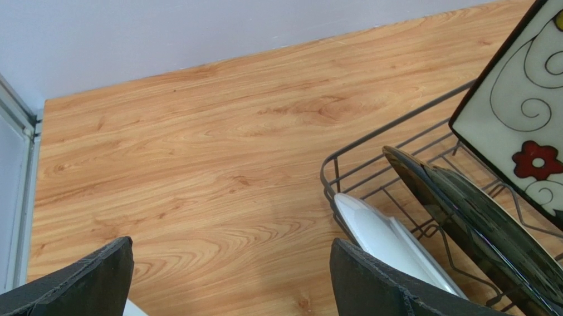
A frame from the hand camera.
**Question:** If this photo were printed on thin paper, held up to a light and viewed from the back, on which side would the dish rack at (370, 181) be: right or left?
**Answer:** Left.

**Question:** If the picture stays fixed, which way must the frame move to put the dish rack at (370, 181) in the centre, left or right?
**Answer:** Right.

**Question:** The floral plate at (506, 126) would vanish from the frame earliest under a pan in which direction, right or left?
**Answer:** Left.

